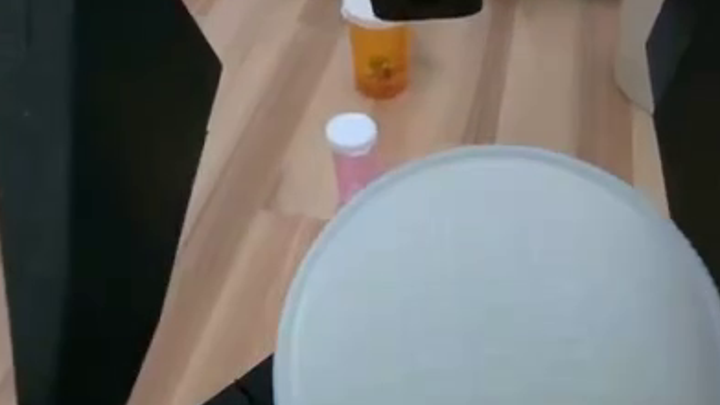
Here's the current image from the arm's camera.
Question: What's the depth to the point at (199, 288)? Round it.
Answer: 33 cm, roughly.

Question: How far is the point at (142, 46) from where the picture was taken? Round it.
Answer: Close to 9 cm.

Question: I want to know how far the point at (188, 218) is from the camera. Round it.
Answer: It's roughly 37 cm from the lens.

Question: Report the depth value at the point at (418, 289). Round it.
Answer: It's 6 cm away.

